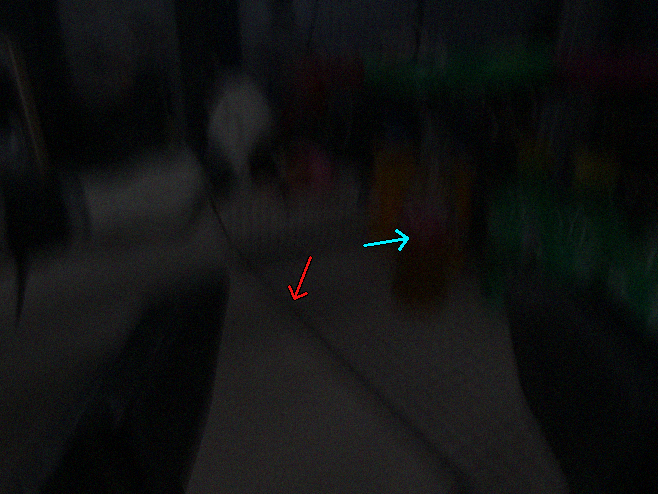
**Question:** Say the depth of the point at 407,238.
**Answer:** About 14 inches

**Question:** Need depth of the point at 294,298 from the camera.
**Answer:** About 16 inches

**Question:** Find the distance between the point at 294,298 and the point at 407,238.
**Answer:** About 5 inches

